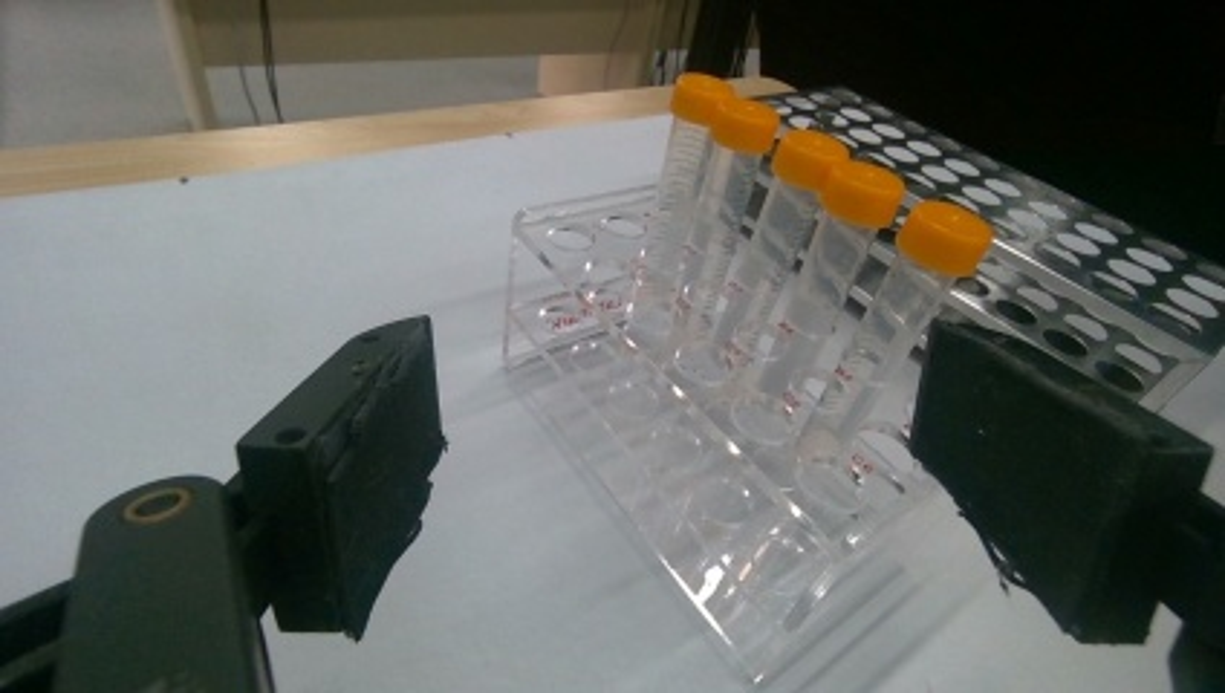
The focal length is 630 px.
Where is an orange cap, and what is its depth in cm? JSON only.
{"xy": [946, 232], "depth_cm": 15.5}
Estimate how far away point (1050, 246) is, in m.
0.269
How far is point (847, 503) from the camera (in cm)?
15.3
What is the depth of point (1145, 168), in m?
0.936
